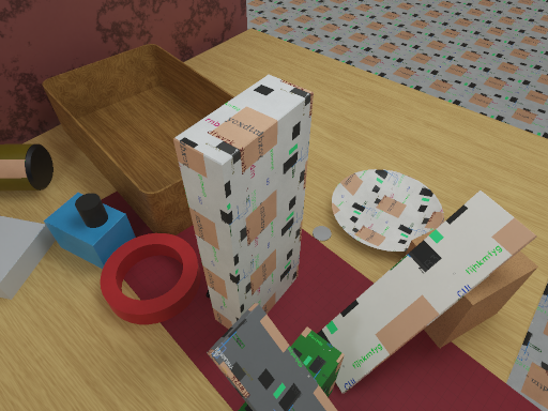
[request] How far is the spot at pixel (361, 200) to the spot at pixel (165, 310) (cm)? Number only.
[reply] 30.2
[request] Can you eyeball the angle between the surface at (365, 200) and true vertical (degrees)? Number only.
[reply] 90
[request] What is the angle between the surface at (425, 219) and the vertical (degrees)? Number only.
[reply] 62
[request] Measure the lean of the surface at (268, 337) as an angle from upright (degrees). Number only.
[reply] 46
